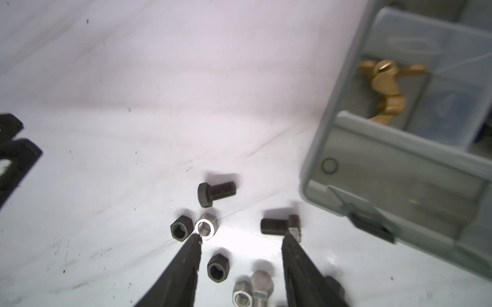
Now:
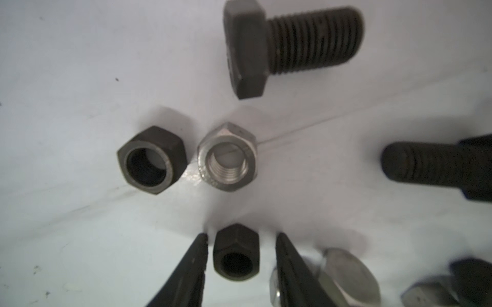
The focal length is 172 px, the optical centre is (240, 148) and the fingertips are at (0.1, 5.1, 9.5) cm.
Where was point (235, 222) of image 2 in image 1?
[215, 254]
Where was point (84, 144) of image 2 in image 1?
[159, 222]
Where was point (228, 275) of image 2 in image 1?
[211, 278]
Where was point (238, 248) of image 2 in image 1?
[215, 264]
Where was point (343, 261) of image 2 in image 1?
[259, 275]
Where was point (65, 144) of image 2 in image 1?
[152, 223]
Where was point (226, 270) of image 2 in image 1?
[213, 276]
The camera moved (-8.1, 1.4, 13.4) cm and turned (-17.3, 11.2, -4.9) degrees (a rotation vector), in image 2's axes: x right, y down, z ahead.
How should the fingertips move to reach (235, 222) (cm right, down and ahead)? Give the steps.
Match in image 1: (215, 254)
Lens distortion: small
With the camera's turn undone = (215, 254) rotated by (17.3, -11.2, 4.9) degrees = (178, 192)
Parallax in x = 178 - 235 = -57 px
Pixels from centre = 178 - 240 = -62 px
Depth = (focal length * move right - pixels from centre * move ahead) / parallax = (172 * (-8.1) - (-62) * 13.4) / (-57) = (-1393.2 - (-830.8)) / (-57) = -562.4 / (-57) = 9.9 cm
Right of the camera: about -0.3 cm
Down from the camera: about 4.0 cm
From the fingertips = (right, down, depth) - fingertips = (-0.3, 4.0, 9.9) - (0.1, 5.1, 9.5) = (-0.4, -1.1, 0.4) cm
Is that point where the fingertips would close? maybe
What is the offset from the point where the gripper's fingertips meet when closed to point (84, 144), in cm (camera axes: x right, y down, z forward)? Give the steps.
Match in image 1: (159, 222)
Lens distortion: small
With the camera's turn undone = (159, 222) rotated by (17.3, -11.2, 4.9) degrees = (117, 162)
Parallax in x = 117 - 84 = 33 px
Pixels from centre = 117 - 240 = -123 px
Depth = (focal length * move right - pixels from centre * move ahead) / parallax = (172 * (-8.1) - (-123) * 13.4) / 33 = (-1393.2 - (-1648.2)) / 33 = 255 / 33 = 7.7 cm
Right of the camera = (x - centre x) * depth / focal length = (84 - 240) * 7.7 / 172 = -7.0 cm
Down from the camera = (y - centre y) * depth / focal length = (144 - 148) * 7.7 / 172 = -0.2 cm
From the fingertips = (right, down, depth) - fingertips = (-7.0, -0.2, 7.7) - (0.1, 5.1, 9.5) = (-7.1, -5.3, -1.8) cm
Is that point where the fingertips would close? no
